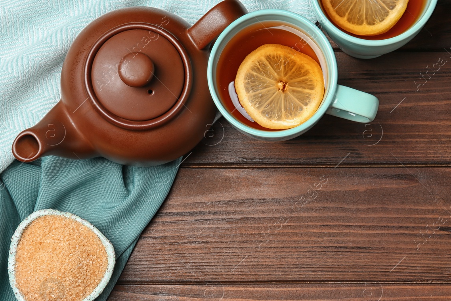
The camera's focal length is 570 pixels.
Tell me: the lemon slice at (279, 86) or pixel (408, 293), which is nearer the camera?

lemon slice at (279, 86)

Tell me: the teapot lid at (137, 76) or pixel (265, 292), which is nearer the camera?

teapot lid at (137, 76)

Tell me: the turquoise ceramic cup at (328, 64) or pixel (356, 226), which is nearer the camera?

turquoise ceramic cup at (328, 64)

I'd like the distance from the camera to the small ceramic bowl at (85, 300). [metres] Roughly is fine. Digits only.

0.44

